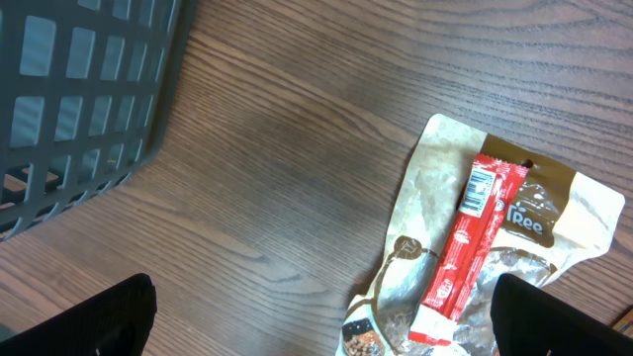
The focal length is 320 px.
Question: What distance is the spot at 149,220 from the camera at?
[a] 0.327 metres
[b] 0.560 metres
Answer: a

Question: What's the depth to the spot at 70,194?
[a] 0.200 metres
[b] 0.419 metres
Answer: a

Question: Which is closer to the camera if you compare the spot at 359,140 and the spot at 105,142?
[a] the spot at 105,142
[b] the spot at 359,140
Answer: a

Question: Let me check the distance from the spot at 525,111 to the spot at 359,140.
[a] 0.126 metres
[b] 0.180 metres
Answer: a

